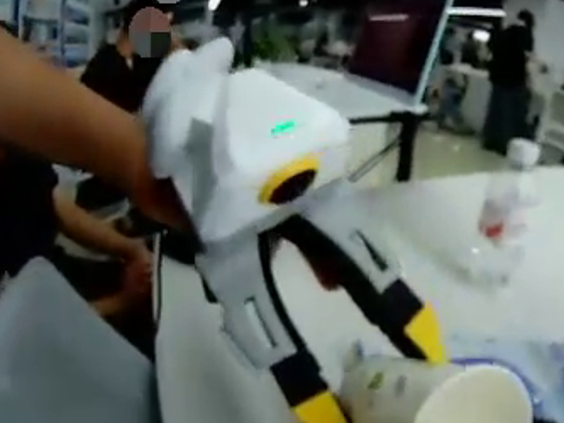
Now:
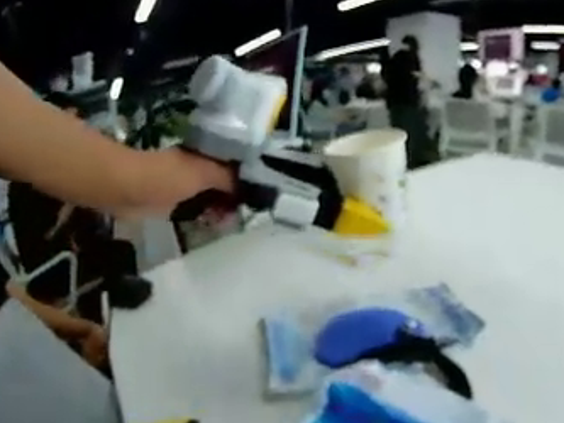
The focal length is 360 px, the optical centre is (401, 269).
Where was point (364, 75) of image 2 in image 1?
[470, 40]
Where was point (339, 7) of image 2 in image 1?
out of view
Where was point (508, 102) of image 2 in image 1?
out of view
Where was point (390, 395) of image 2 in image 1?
out of view
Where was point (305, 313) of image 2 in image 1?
hidden
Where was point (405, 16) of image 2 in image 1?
out of view
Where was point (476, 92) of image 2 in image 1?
out of view
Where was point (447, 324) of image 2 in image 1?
out of view
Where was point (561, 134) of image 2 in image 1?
out of view
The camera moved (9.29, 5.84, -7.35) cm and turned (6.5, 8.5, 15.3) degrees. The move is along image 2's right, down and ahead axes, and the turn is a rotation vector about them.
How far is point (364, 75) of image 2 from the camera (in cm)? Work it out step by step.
Same point in image 1: (470, 40)
Lens distortion: too large to triangulate
Estimated depth ≈ 465.0 cm
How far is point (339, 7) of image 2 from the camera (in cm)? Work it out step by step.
Same point in image 1: out of view, so can't triangulate
Estimated depth ≈ 446.8 cm
